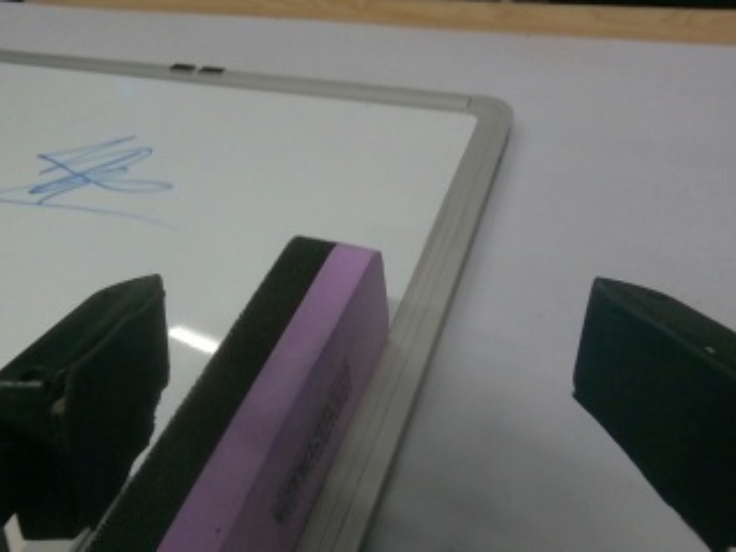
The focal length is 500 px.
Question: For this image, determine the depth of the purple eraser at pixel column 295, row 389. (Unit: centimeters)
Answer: approx. 12.5 centimeters

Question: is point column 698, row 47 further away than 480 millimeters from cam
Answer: no

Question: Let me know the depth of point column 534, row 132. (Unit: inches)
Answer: approx. 11.0 inches

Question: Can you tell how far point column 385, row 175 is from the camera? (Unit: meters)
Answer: approx. 0.254 meters

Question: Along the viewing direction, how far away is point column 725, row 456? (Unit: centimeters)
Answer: approx. 6.9 centimeters

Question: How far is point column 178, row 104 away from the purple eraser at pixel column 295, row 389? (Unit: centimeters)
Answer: approx. 25.6 centimeters

